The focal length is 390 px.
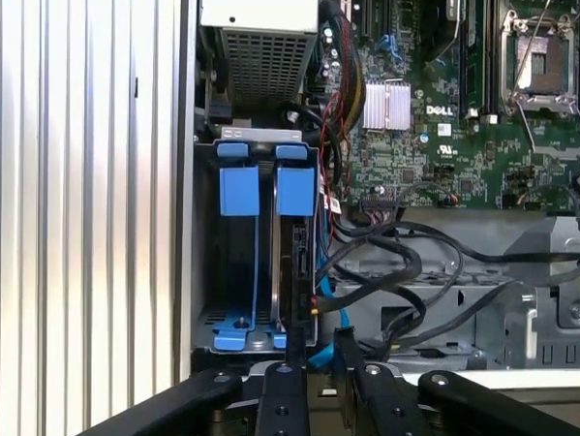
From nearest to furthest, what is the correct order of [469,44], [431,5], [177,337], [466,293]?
1. [177,337]
2. [466,293]
3. [431,5]
4. [469,44]

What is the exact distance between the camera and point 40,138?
0.340m

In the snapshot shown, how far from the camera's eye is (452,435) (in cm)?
10.2

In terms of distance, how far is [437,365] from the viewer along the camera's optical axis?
24.3 cm

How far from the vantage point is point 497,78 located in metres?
0.363

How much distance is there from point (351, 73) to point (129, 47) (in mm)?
214

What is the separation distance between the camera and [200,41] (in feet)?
0.693

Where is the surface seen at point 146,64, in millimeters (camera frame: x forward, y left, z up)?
(358, 134, 143)

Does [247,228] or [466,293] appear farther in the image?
[247,228]

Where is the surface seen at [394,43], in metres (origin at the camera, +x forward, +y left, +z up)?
(0.357, -0.097, 0.161)

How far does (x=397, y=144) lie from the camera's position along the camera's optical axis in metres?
0.359

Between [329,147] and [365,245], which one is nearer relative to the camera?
[329,147]

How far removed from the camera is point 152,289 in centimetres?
34.9

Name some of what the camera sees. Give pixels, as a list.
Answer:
- blue cable (343, 317)

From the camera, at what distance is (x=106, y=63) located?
35.2 cm

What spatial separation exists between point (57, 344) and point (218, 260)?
0.529ft

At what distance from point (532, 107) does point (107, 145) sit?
1.305ft

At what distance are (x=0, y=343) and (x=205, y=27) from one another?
323mm
